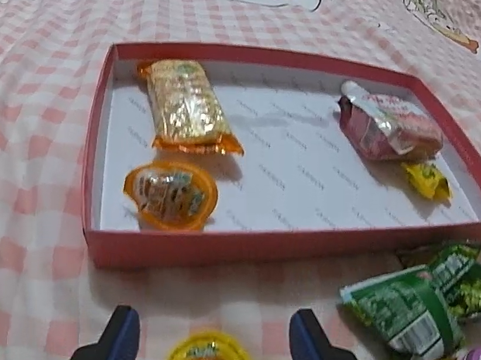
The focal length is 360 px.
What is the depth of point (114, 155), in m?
0.211
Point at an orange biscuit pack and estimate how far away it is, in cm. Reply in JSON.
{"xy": [188, 104], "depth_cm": 21.6}
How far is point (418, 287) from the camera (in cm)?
15.4
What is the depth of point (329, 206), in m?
0.210
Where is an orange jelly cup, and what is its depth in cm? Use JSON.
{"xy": [171, 195], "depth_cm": 17.8}
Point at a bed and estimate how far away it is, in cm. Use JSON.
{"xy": [39, 104], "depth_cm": 22.5}
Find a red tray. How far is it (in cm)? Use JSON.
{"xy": [285, 247], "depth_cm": 16.8}
